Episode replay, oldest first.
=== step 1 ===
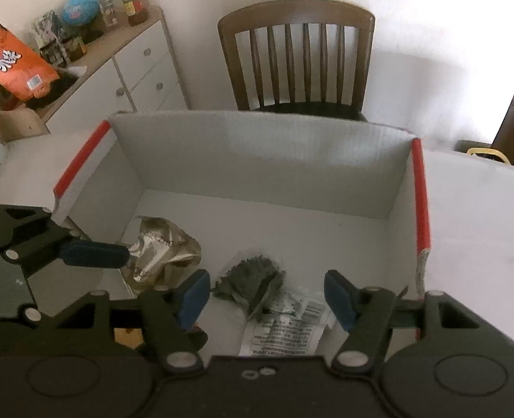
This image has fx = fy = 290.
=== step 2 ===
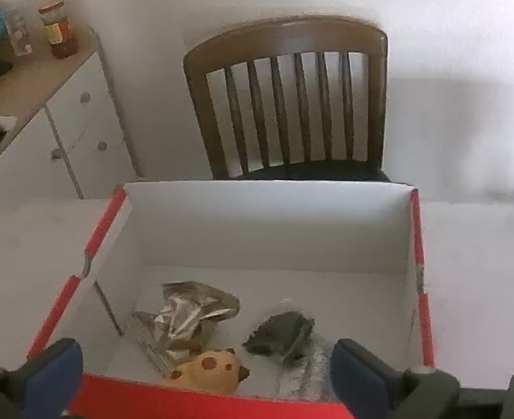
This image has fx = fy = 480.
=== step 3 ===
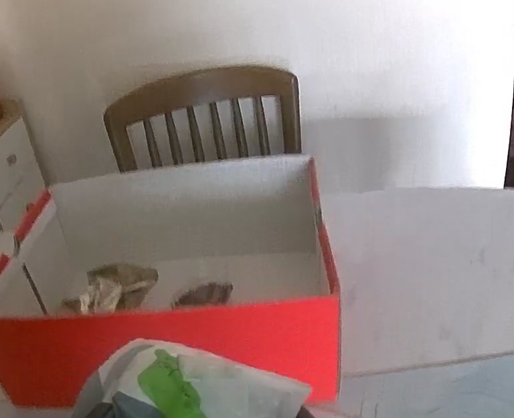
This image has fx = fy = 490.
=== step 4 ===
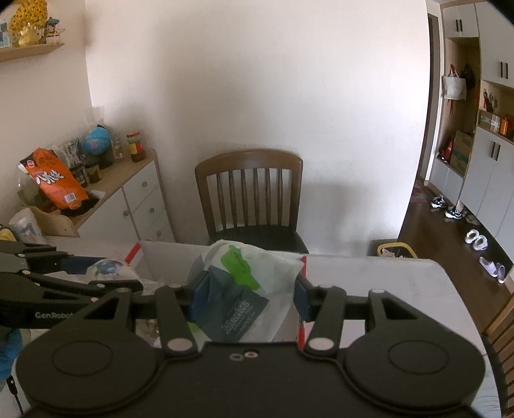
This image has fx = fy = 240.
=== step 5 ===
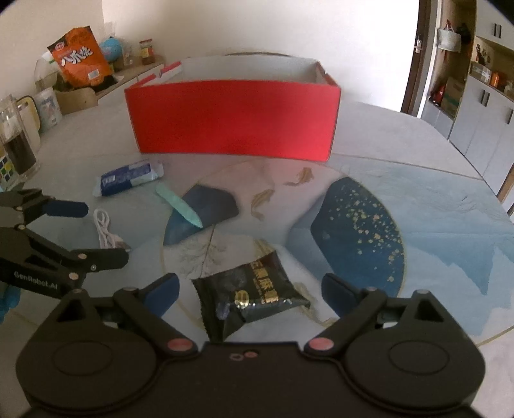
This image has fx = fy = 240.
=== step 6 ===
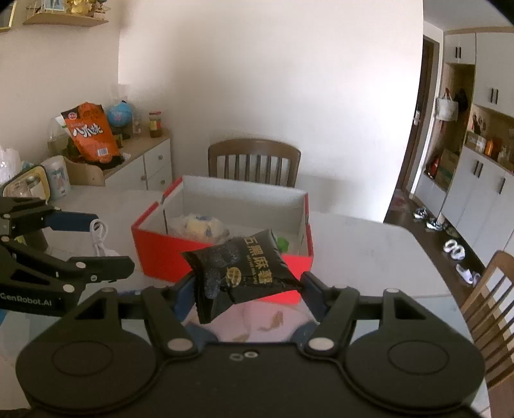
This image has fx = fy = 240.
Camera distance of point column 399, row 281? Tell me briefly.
Somewhere near 0.423 metres.
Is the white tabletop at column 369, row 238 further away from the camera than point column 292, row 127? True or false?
False
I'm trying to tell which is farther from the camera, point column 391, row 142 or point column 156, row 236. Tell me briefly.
Farther: point column 391, row 142
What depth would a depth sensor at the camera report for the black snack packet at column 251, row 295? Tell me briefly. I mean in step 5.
Looks like 0.150 metres.
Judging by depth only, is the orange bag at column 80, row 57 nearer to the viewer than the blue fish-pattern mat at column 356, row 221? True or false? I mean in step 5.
False
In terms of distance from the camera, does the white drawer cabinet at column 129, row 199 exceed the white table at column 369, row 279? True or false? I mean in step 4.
True
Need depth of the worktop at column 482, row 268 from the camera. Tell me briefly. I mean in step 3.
0.481 metres.
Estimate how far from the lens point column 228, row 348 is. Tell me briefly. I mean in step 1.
Maybe 0.216 metres.
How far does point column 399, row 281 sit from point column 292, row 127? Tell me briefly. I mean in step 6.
0.927 metres
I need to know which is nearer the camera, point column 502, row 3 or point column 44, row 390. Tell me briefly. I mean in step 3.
Should be point column 44, row 390.
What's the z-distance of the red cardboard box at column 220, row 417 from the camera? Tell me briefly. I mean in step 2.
The depth is 0.303 metres.
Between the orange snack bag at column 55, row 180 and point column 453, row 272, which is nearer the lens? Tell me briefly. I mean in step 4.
The orange snack bag at column 55, row 180.
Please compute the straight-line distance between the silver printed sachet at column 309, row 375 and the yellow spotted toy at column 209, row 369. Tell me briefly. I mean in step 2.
About 0.083 metres.
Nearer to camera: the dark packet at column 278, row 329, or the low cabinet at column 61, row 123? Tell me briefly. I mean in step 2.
That's the dark packet.
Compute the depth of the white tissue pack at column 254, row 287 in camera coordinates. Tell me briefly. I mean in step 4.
The depth is 0.132 metres.
